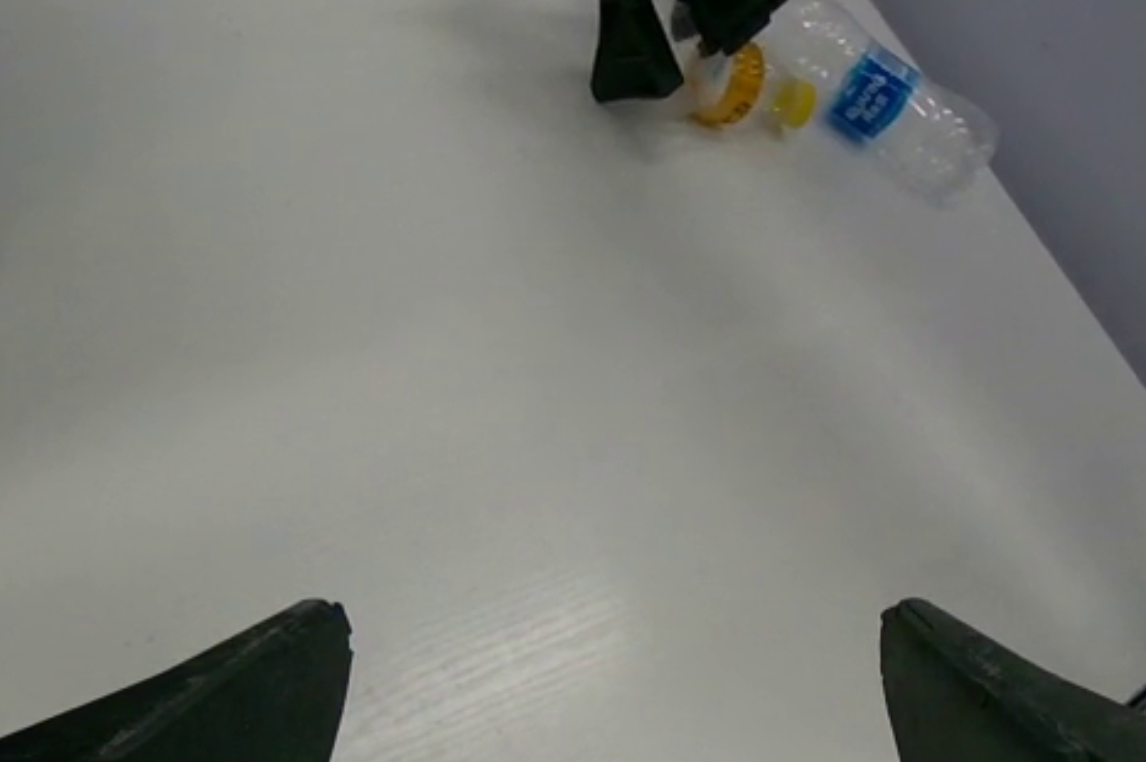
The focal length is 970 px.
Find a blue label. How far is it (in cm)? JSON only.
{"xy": [879, 99], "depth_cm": 70.5}
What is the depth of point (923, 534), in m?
0.572
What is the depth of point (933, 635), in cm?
12.1
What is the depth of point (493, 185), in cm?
53.5
